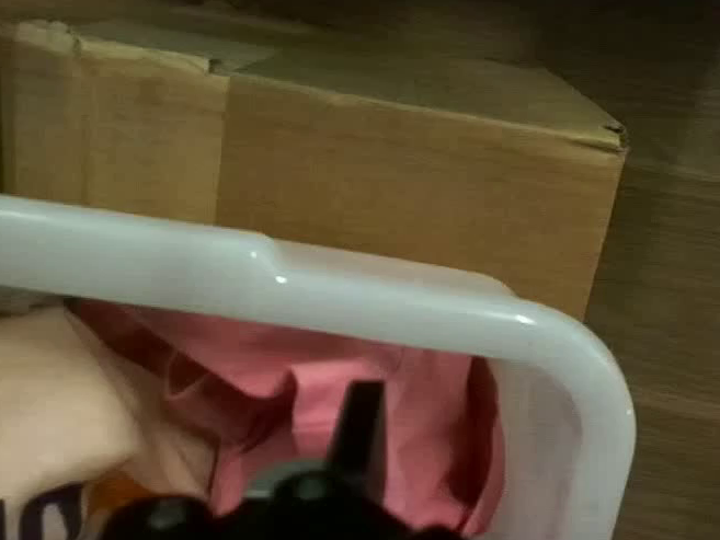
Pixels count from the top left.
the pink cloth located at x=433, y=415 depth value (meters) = 0.261
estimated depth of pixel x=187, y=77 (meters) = 0.277
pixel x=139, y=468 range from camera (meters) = 0.252
